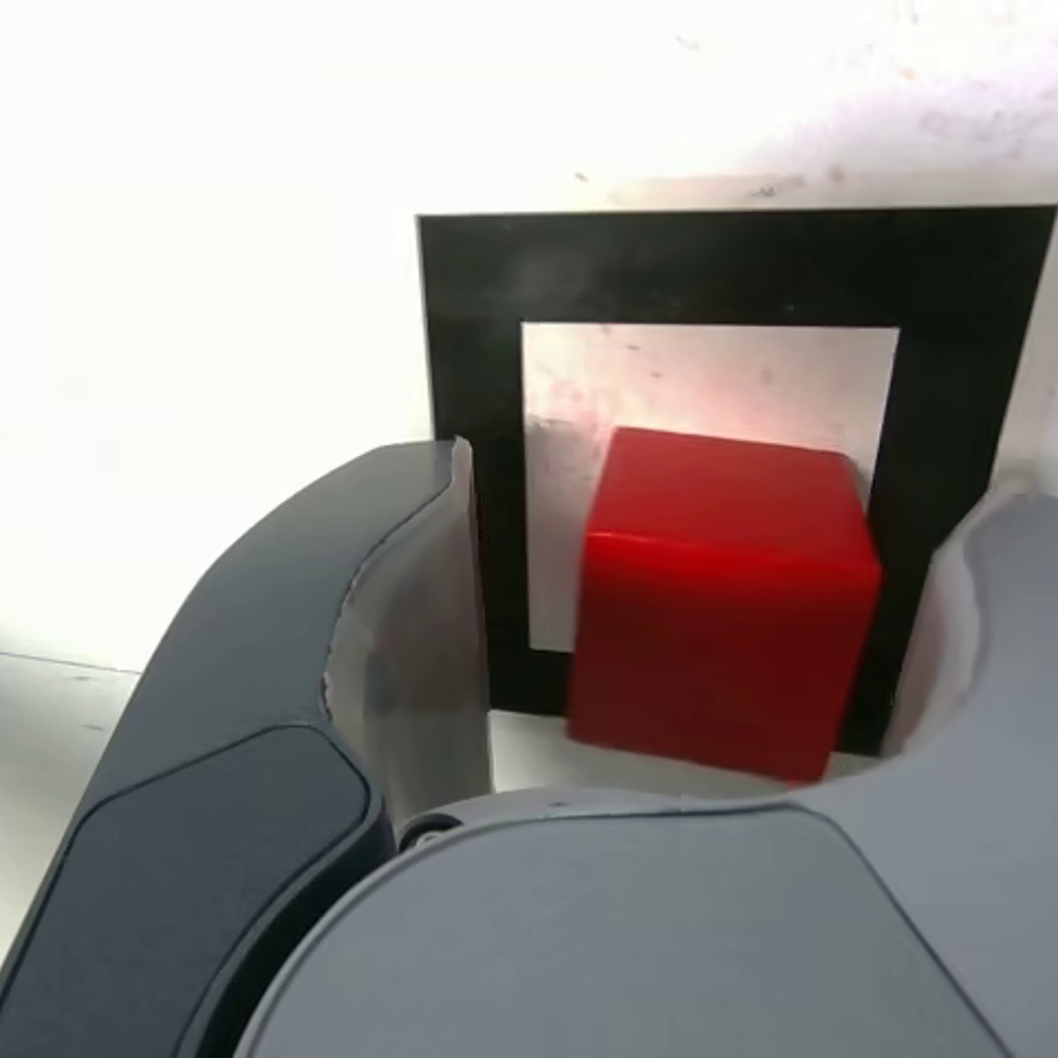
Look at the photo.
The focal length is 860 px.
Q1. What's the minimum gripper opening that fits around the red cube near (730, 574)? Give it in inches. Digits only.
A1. 1.6

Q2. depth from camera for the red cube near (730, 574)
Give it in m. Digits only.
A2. 0.120

